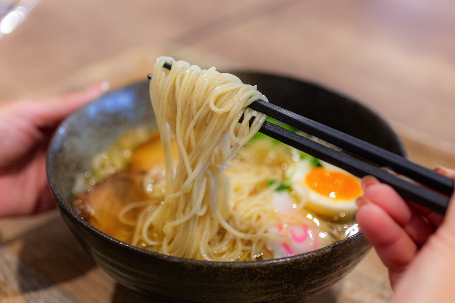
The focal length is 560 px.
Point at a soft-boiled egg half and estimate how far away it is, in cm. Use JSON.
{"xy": [325, 188], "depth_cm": 36.0}
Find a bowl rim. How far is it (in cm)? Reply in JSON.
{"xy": [171, 257], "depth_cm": 26.0}
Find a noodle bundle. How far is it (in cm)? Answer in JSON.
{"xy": [198, 163], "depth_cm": 30.1}
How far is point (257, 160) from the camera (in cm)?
40.8
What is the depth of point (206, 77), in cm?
29.3
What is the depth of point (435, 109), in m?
0.483
